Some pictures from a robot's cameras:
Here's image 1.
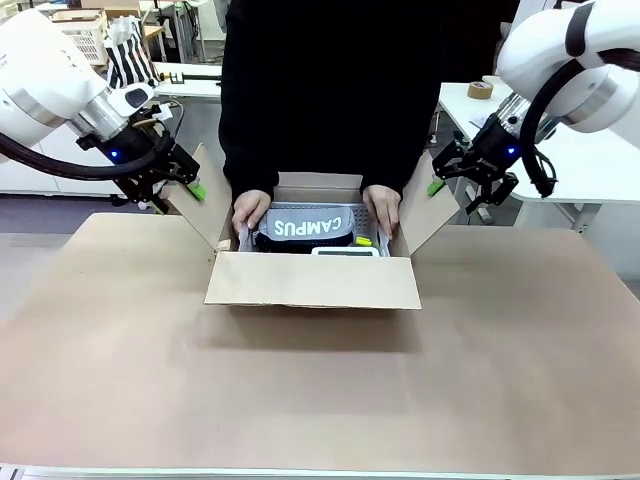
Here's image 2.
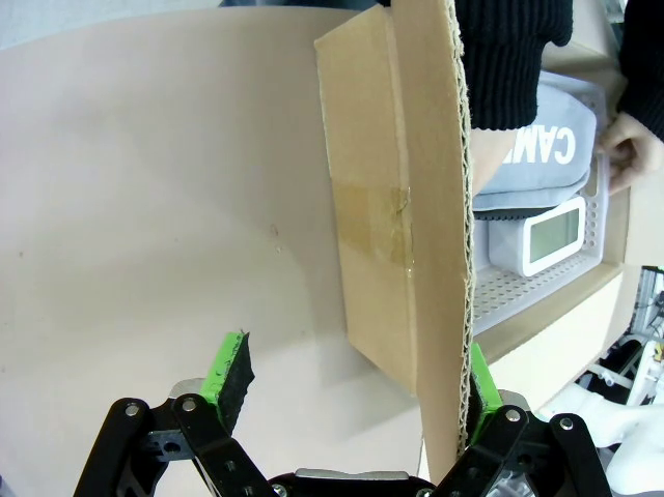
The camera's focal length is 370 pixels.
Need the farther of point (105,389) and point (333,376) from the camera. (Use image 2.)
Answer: point (333,376)
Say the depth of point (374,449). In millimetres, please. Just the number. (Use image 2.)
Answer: 382
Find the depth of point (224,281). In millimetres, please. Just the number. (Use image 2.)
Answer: 274
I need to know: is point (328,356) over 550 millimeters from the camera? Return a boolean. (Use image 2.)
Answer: false
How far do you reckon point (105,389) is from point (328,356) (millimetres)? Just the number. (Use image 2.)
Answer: 194
